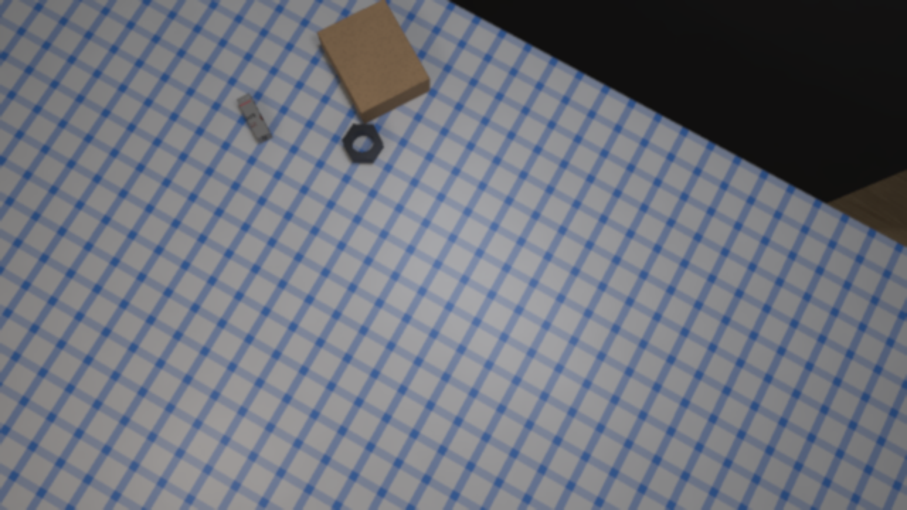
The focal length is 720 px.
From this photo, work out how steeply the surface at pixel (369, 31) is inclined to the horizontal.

about 0°

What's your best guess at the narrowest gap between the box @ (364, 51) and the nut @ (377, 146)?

about 6 mm

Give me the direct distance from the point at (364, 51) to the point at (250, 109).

about 140 mm

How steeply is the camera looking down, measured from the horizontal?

about 81°

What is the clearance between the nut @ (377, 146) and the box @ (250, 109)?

about 78 mm

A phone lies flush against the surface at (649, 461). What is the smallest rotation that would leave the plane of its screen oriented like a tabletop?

about 0°

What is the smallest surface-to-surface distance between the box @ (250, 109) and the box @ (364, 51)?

about 95 mm

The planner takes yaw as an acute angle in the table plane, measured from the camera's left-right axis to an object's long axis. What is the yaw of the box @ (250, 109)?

about 61°

